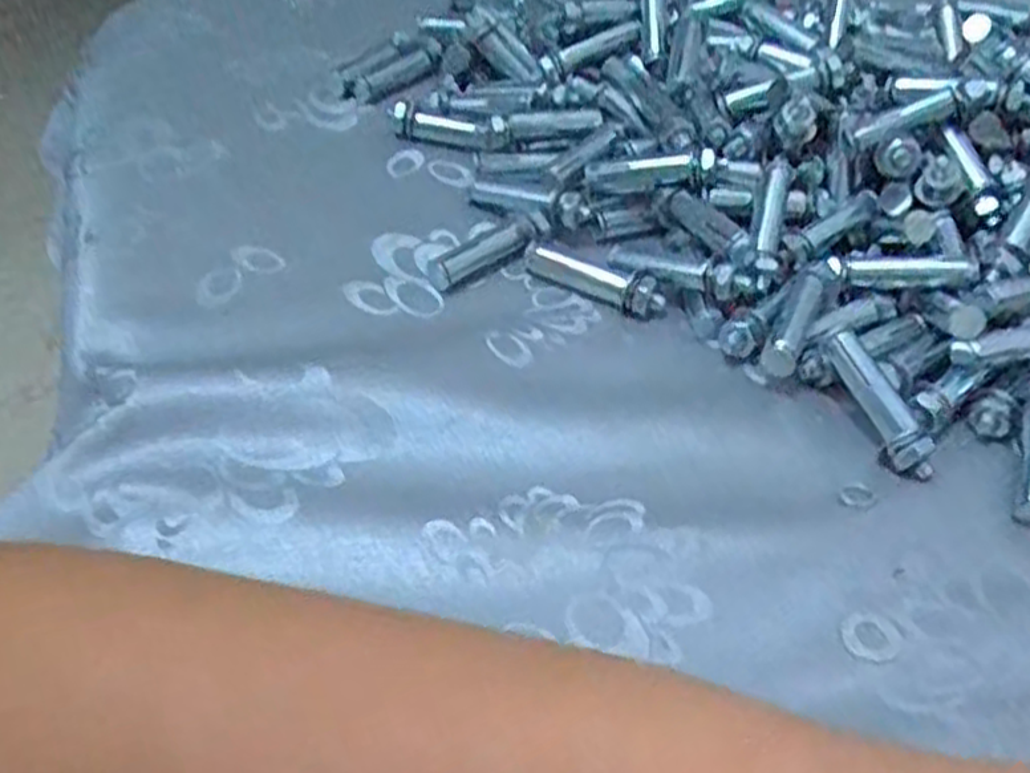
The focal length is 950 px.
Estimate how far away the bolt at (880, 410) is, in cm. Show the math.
Edge pixels: (838, 332), (928, 479)
Real size ≈ 5.6 cm
Size in pixels = √((928 − 838)² + (479 − 332)²) = 172 px
Distance from the camera = focal length × real size / size in pixels = 950 × 5.6 / 172 = 30.9 cm
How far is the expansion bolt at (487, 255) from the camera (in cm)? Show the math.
Edge pixels: (430, 281), (533, 226)
Real size ≈ 4.4 cm
Size in pixels = √((533 − 430)² + (281 − 226)²) = 117 px
Distance from the camera = focal length × real size / size in pixels = 950 × 4.4 / 117 = 35.7 cm
